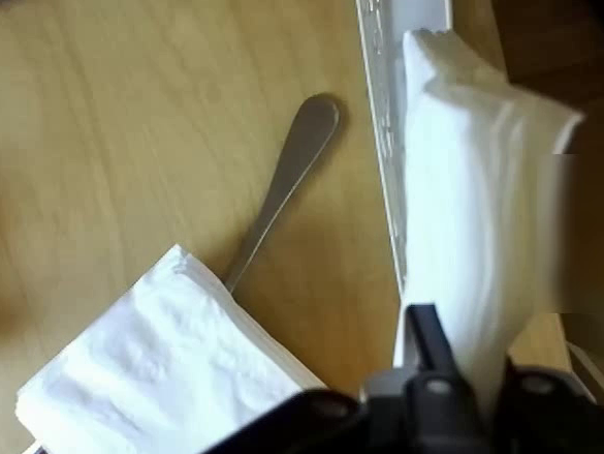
> Next: the point at x=579, y=165 or the knife near x=288, y=174, which is closer to the camera? Tell me briefly.
Should be the knife near x=288, y=174.
> Estimate the distance from the camera to the point at x=121, y=340. (in meters) Tell me briefly.
0.454 m from the camera.
> Can you estimate how far the point at x=268, y=284 is from the knife near x=288, y=174 in meters? Tell me briefly.
Just about 0.070 m.
> camera to the point at x=200, y=274 distance pls
(in meters) Tell me briefly.
About 0.441 m.
> Tell me the distance from the camera to the point at x=5, y=159. (in meters) Tell me briefly.
It's 0.488 m away.
> What distance is the point at x=268, y=284 from the camera at in meters? Tell me briefly.
The point at x=268, y=284 sits about 0.470 m away.
